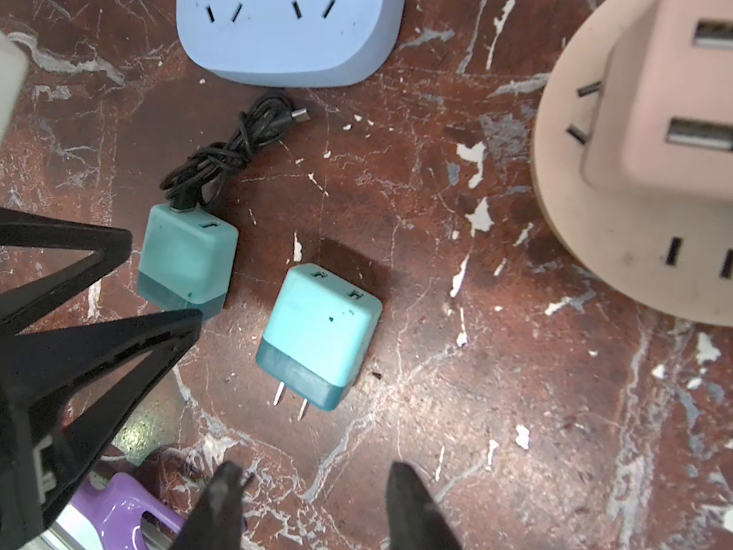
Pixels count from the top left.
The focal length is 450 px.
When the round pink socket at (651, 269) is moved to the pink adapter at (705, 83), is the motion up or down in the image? up
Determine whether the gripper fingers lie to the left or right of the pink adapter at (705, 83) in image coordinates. left
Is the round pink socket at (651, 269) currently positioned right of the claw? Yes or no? Yes
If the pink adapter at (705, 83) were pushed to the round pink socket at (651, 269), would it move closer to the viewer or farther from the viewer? farther
